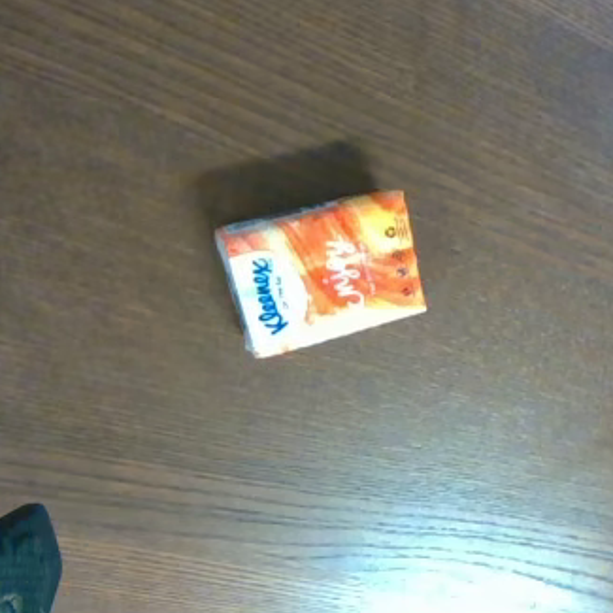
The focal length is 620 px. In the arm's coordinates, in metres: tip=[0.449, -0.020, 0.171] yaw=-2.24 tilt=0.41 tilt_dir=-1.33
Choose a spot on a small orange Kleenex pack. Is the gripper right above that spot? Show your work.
Small orange Kleenex pack: pixel (319, 261)
Spot straight below the gripper: (257, 354)
Error right in the image ≈ 0.024 m
Error up in the image ≈ 0.037 m
Image right, in the arm's axes = (cos(yaw), sin(yaw)) = (cos(-2.24), sin(-2.24)) = (-0.620, -0.784)
Image up, in the arm's axes = (-sin(yaw), cos(yaw)) = (0.784, -0.620)
Move = error right * image right + error up * image up = 0.024 * (-0.620, -0.784) + 0.037 * (0.784, -0.620) = (0.014, -0.042) m
Target = tip + move = (0.449, -0.020) + (0.014, -0.042) = (0.463, -0.062) m
Distance to move = sqrt(0.014^2 + (-0.042)^2) = 0.044 m
Lined up (within 0.02 m)? 0.044 >= 0.02, so no
